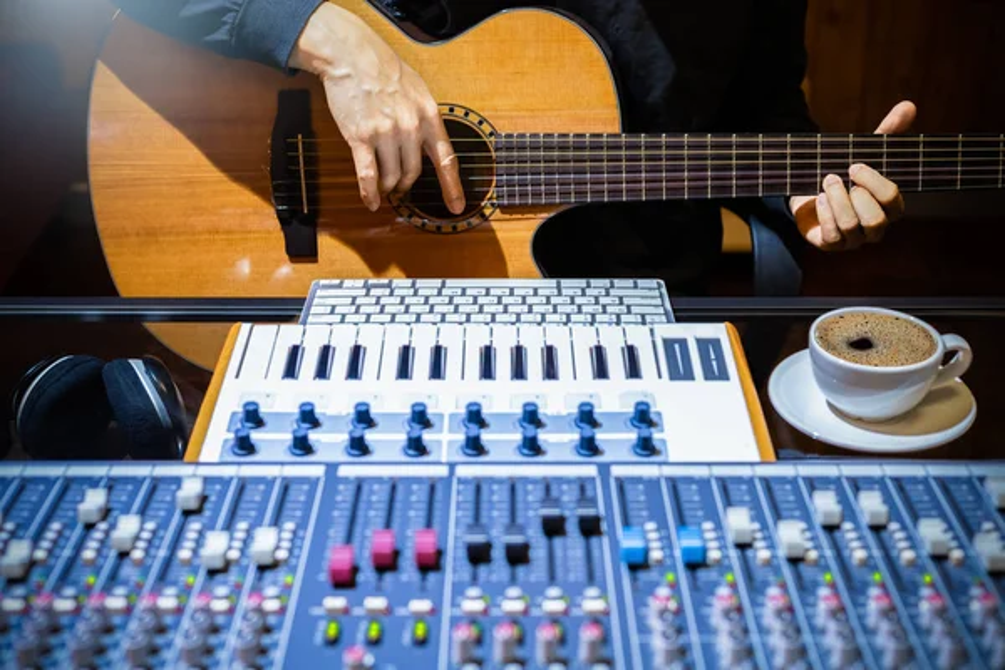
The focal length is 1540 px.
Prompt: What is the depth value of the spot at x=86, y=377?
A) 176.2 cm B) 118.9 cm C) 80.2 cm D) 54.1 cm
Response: B

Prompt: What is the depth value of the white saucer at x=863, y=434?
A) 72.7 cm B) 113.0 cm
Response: B

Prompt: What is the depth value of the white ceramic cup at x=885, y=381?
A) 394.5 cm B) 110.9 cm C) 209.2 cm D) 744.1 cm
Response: B

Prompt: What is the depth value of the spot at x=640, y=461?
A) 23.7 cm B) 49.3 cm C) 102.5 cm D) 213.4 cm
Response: C

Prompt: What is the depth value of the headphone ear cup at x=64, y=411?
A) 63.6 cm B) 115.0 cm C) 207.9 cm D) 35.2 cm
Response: B

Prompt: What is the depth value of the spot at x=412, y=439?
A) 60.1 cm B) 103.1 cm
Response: B

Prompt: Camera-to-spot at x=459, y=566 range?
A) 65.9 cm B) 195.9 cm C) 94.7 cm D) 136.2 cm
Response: C

